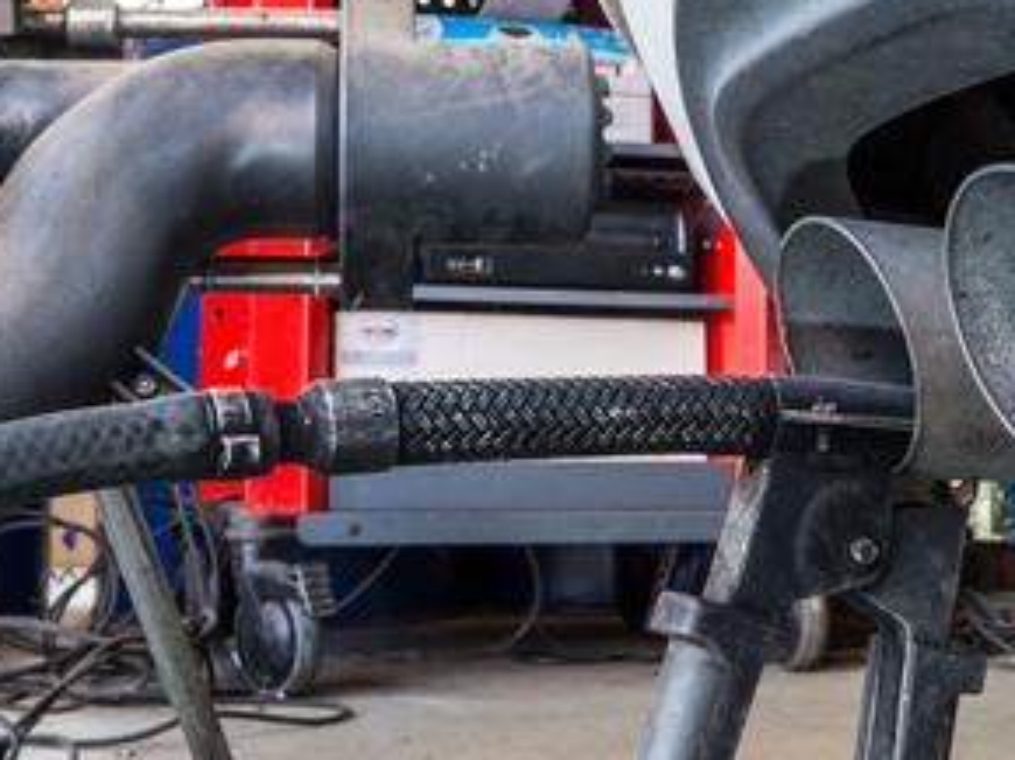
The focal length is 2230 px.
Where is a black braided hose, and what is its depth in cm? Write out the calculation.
Position in the image: (582, 418)
Endpoints: (400, 422), (778, 411)
Span in pixels = √((778 − 400)² + (422 − 411)²) = 378 px
Actual span ≈ 10.9 cm
Distance from the camera = focal length × actual span ÷ span in pixels = 2230 × 10.9 ÷ 378 = 64.3 cm
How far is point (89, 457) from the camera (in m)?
0.592
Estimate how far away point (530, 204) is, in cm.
85.6
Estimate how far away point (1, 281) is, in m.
0.809
